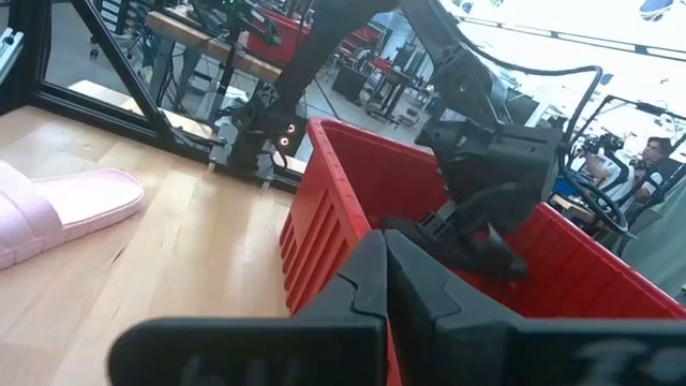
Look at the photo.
Centring the pink slide located at <58, 208> horizontally in the photo means moving it to the right.
With respect to the wide strap located at <29, 218>, the fingertips show up on the right side of the frame.
